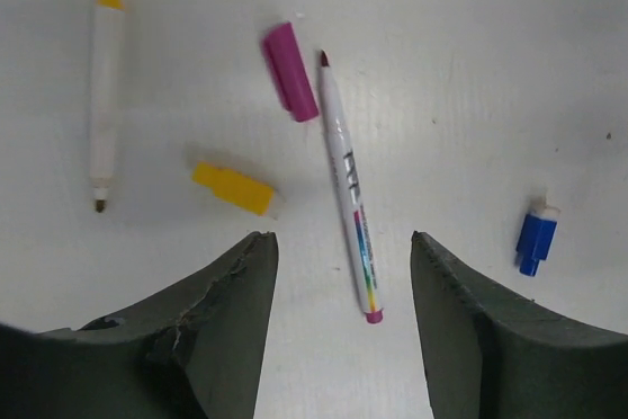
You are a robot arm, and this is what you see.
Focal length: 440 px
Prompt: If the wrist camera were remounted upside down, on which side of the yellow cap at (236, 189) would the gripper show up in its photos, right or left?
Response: left

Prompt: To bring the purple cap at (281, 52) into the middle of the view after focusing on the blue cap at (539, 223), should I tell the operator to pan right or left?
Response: left

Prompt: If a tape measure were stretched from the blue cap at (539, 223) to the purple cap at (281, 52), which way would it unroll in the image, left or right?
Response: left

